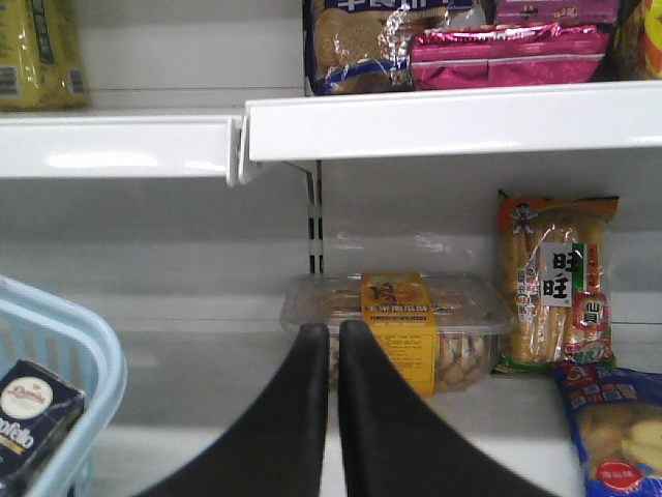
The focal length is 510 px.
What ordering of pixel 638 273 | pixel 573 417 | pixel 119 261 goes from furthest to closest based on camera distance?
pixel 119 261 > pixel 638 273 > pixel 573 417

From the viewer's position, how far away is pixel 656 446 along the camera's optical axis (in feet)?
1.30

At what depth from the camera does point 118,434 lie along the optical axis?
0.50m

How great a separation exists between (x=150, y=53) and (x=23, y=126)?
1.187 feet

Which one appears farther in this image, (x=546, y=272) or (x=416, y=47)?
(x=546, y=272)

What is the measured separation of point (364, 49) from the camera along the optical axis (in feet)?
1.60

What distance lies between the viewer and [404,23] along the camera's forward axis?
1.589ft

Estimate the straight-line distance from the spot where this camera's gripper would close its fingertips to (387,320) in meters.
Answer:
0.40

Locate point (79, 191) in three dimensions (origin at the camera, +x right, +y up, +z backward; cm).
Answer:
(-33.0, 5.7, -67.0)

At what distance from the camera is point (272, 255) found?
26.42 inches

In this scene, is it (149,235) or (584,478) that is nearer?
(584,478)

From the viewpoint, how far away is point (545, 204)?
0.59 meters

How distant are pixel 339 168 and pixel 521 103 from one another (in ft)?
1.28

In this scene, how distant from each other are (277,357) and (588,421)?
13.60 inches

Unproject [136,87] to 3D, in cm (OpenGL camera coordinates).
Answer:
(-23.6, 17.8, -61.8)

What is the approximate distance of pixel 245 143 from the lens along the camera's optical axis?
0.27 m

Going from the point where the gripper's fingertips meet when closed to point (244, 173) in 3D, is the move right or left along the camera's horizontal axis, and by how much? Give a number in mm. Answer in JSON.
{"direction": "left", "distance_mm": 46}

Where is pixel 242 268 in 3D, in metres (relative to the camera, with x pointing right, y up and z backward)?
(-0.118, -0.046, -0.679)

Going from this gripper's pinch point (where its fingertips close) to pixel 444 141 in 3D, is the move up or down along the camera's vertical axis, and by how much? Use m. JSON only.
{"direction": "up", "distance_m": 0.076}

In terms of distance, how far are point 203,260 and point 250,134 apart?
448mm

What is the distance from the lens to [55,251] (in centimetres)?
69.4

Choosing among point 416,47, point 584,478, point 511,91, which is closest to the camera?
point 511,91

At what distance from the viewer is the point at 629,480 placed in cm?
36.8

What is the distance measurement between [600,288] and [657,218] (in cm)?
13.1

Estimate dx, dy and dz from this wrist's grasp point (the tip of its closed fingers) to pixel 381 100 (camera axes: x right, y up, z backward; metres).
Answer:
(0.025, 0.097, -0.137)

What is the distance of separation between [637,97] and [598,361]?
0.40 metres

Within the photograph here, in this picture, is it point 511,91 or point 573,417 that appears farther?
point 573,417
